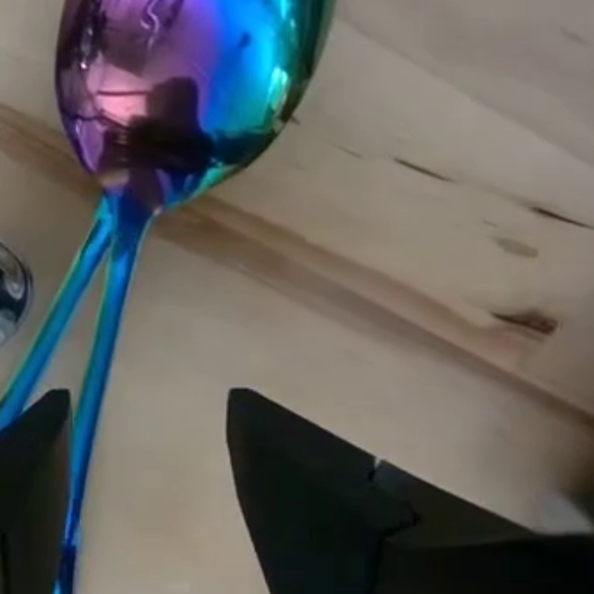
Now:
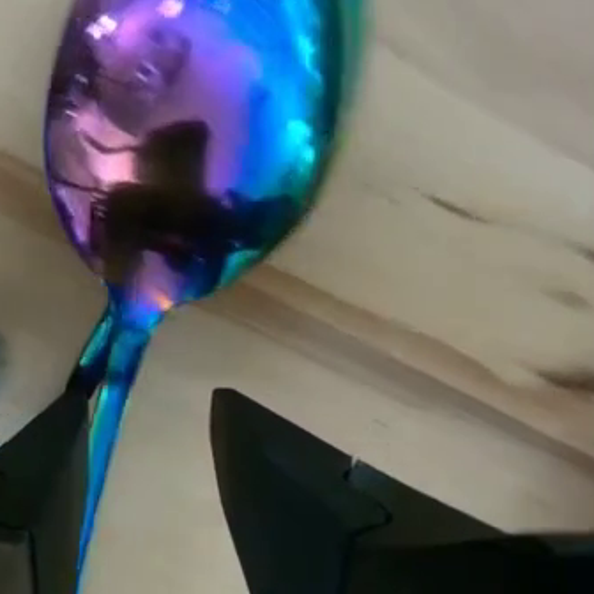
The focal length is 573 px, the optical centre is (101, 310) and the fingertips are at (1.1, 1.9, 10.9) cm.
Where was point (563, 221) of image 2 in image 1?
[507, 177]
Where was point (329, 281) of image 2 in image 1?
[303, 228]
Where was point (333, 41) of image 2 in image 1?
out of view
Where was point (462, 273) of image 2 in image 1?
[422, 222]
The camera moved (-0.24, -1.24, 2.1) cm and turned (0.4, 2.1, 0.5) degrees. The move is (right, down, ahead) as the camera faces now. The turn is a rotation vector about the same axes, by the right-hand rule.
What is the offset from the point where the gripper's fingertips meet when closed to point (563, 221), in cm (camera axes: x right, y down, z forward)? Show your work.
Match in image 1: (507, 177)
Lens distortion: small
With the camera's turn undone = (507, 177) rotated by (-0.4, -2.1, -0.5) degrees = (475, 181)
Disparity in x = 475 - 563 = -88 px
Pixels from centre = 475 - 101 = 374 px
Depth = (focal length * move right - pixels from centre * move ahead) / disparity = (573 * (-0.24) - 374 * 2.1) / (-88) = (-137.52 - 785.4) / (-88) = -922.92 / (-88) = 10.5 cm
Right of the camera ~ 8.6 cm
Down from the camera ~ -1.7 cm
Offset = (right, down, depth) - fingertips = (8.6, -1.7, 10.5) - (1.1, 1.9, 10.9) = (7.5, -3.6, -0.4) cm
Between the fingers? no
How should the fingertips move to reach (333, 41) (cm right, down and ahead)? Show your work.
Match in image 1: out of view, so can't triangulate
Estimated depth ~ 9.0 cm
Right of the camera = (x - centre x) * depth / focal length = (333 - 101) * 9.0 / 573 = 3.6 cm
Down from the camera = (y - centre y) * depth / focal length = (41 - 310) * 9.0 / 573 = -4.2 cm
Offset = (right, down, depth) - fingertips = (3.6, -4.2, 9.0) - (1.1, 1.9, 10.9) = (2.5, -6.1, -1.9) cm
Between the fingers? no
